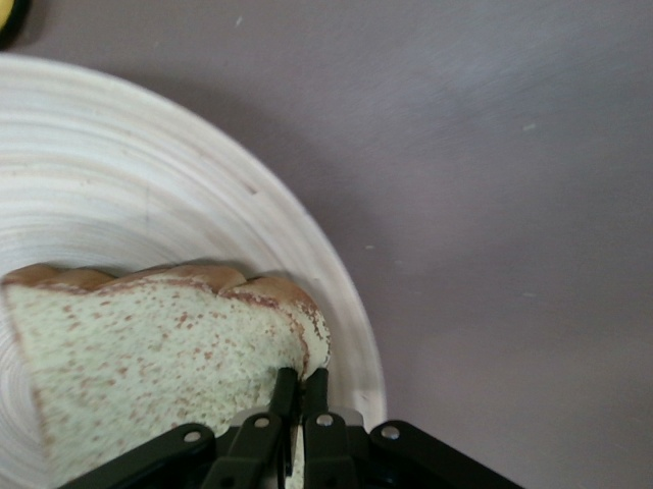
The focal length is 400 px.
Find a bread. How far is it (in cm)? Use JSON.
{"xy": [141, 354], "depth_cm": 16.4}
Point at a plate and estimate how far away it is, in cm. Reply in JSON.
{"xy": [120, 183], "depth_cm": 15.7}
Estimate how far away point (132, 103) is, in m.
0.138
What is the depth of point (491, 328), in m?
0.213
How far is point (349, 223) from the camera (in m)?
0.197
